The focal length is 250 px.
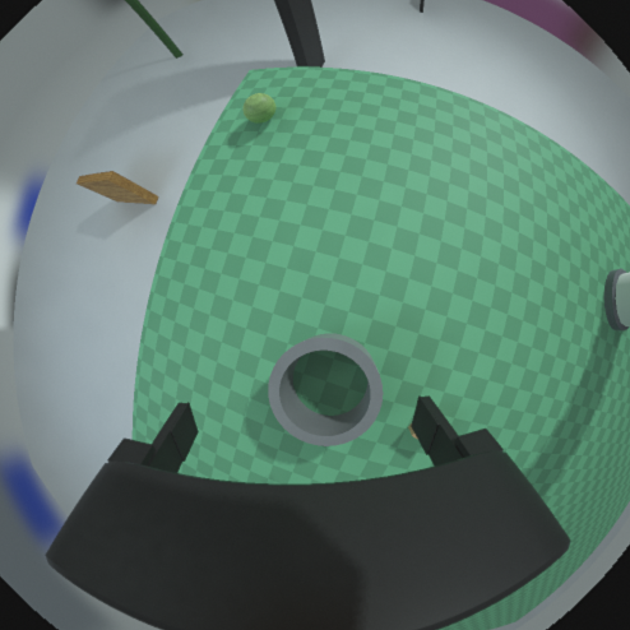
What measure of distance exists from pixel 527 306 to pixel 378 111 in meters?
0.29

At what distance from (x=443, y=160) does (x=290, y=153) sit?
0.18 m

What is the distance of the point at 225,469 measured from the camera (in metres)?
0.27

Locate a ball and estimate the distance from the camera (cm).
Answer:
(259, 107), 22.4 cm

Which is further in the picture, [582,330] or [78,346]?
[78,346]

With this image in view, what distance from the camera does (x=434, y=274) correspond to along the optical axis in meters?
0.23

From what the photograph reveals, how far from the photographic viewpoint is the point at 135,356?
1211mm

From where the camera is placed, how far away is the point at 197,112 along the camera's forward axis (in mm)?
1173

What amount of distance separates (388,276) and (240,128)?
0.912 feet

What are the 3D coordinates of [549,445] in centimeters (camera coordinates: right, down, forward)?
(31.4, 17.5, 19.8)

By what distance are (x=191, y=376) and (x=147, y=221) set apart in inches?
56.11

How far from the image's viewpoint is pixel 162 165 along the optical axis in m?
1.20

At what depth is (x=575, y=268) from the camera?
19.5 cm

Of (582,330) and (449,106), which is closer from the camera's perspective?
(582,330)

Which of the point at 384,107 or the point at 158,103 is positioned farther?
the point at 158,103

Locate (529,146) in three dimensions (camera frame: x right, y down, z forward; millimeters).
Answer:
(306, -231, 201)

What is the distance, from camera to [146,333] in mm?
284

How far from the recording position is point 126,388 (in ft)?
4.03
